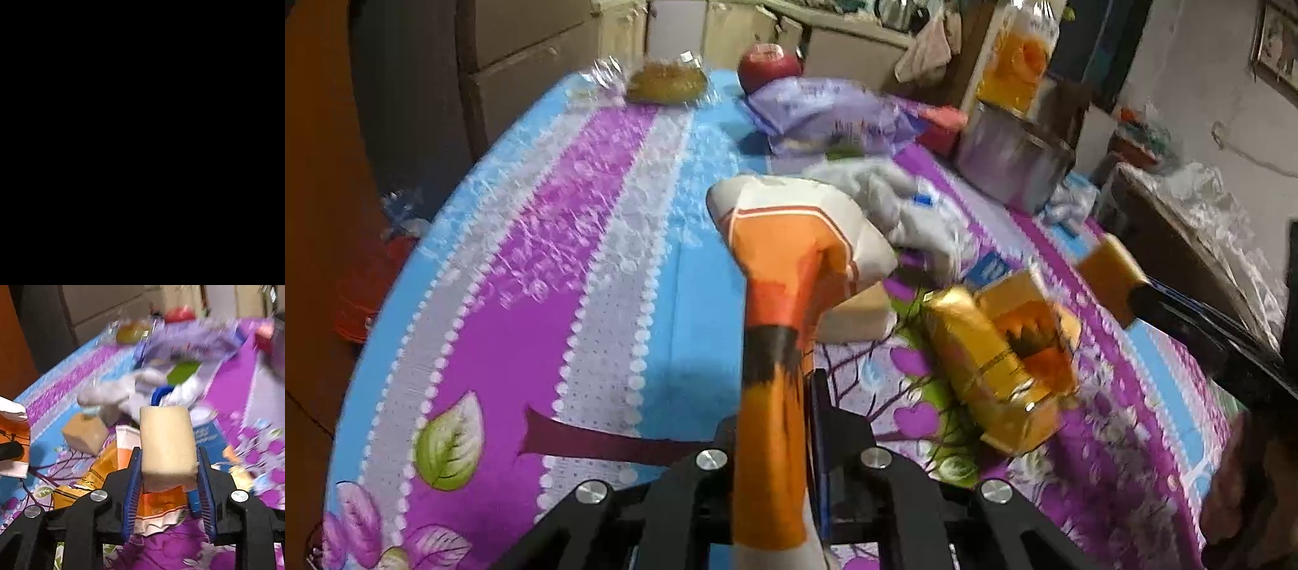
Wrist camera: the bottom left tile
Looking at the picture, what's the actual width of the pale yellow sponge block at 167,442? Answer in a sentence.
It's about 3.2 cm across.
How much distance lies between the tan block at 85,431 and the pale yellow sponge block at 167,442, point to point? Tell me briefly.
About 14.9 cm.
